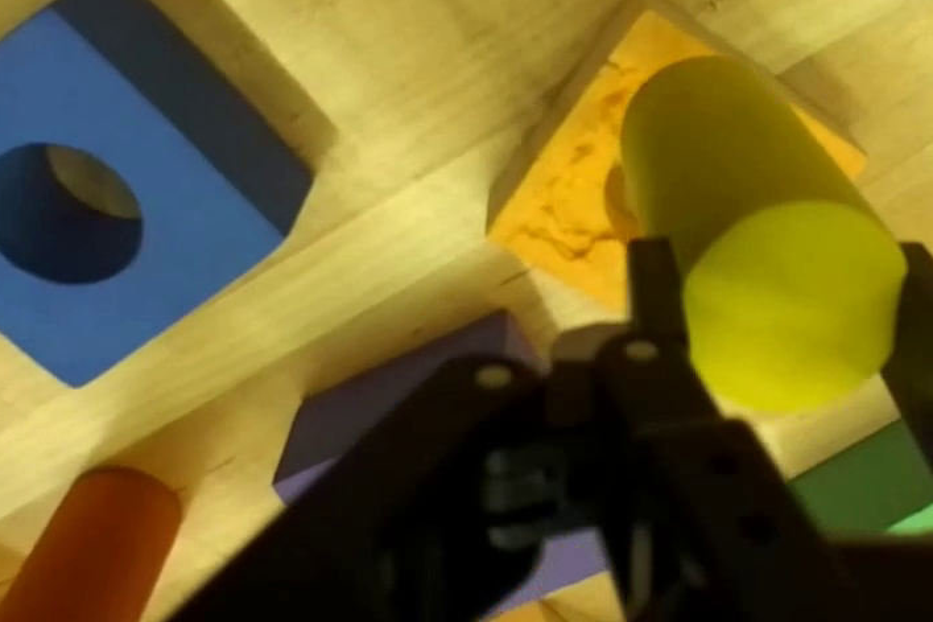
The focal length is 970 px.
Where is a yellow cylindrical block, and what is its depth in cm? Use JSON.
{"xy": [791, 260], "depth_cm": 14.7}
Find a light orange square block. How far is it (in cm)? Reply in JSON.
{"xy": [549, 217], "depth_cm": 25.4}
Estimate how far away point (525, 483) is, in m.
0.11
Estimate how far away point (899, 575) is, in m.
0.09
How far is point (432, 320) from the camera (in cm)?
29.2
